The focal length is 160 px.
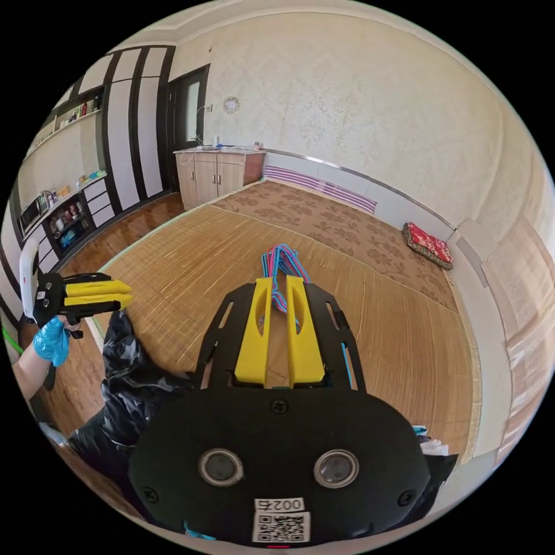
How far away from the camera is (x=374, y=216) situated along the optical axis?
91.70 inches

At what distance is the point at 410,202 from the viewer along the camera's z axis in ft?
6.30

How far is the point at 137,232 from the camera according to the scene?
2.56 metres

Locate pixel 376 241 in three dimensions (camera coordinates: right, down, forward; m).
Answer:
(1.129, -0.467, 1.693)

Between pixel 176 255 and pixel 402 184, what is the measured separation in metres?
3.07

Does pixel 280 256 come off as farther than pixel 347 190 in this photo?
No

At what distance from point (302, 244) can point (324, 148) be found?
199.4 cm

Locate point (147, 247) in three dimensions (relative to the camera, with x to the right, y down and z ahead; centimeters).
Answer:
(-108.5, -28.0, 104.7)

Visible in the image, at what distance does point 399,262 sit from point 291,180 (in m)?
2.20

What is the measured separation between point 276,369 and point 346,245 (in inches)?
50.84

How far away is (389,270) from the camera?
134.2 centimetres

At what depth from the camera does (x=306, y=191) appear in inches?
98.36

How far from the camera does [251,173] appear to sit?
7.832 feet

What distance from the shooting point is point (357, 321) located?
905 mm

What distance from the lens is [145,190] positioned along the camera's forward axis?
123.62 inches

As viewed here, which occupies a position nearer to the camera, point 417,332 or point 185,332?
point 185,332

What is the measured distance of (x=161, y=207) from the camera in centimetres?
334.3

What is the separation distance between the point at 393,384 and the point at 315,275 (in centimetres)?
85.3

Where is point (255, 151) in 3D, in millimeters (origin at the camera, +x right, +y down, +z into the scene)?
(-403, -2137, 2172)

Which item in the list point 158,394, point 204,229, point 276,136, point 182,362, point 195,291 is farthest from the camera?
point 276,136

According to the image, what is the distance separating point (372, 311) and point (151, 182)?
5.59 meters

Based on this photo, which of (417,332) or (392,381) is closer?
(392,381)

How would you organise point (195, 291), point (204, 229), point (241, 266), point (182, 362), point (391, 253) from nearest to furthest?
point (182, 362) → point (195, 291) → point (241, 266) → point (204, 229) → point (391, 253)
